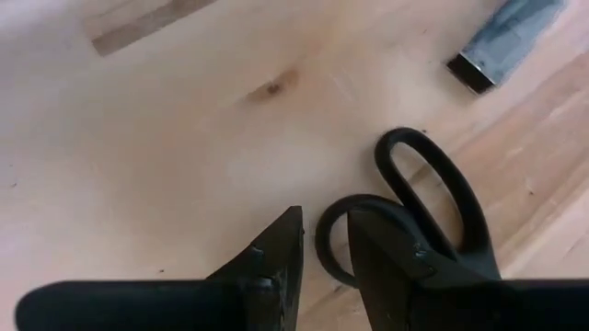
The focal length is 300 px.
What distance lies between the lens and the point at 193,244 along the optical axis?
0.116 m

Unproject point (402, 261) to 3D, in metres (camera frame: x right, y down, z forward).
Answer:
(0.023, 0.020, 0.065)

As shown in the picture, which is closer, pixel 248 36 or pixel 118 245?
pixel 118 245

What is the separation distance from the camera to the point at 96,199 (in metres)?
0.114

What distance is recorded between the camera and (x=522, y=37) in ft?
0.466

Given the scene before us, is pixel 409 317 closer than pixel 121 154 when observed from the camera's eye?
Yes

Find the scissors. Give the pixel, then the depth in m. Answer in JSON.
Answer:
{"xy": [419, 211], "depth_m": 0.126}

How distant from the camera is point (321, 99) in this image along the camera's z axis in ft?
0.446

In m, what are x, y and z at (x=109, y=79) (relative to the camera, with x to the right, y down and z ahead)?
(-0.080, -0.038, 0.125)

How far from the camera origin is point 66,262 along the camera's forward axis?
0.108 metres

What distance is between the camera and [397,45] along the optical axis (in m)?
0.148

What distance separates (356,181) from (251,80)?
0.065 meters

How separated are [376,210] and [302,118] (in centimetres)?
5.1

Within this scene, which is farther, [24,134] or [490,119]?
[490,119]

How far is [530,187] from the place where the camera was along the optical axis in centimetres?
14.0

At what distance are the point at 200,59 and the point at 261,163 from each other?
55mm

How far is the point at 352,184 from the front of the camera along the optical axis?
0.424 ft
